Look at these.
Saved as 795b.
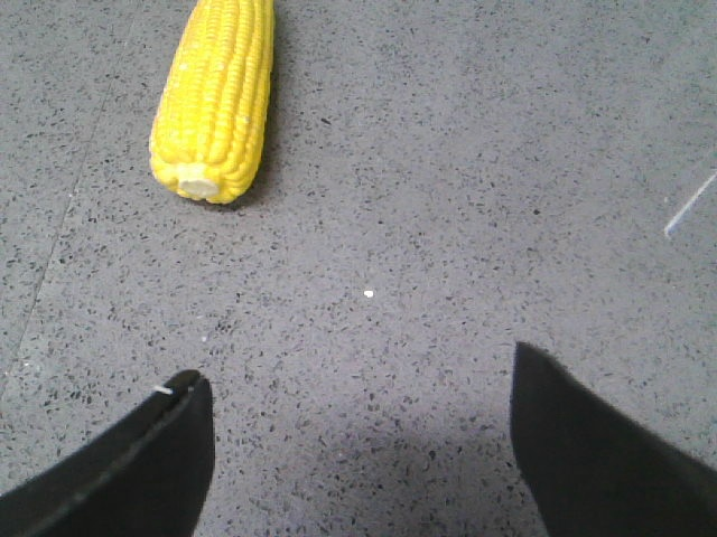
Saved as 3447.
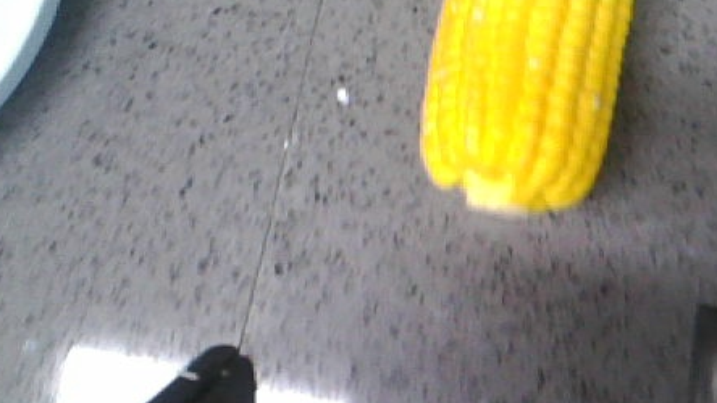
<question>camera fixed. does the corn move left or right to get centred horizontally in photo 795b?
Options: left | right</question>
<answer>right</answer>
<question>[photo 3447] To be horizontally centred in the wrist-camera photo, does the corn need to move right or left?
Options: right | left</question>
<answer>left</answer>
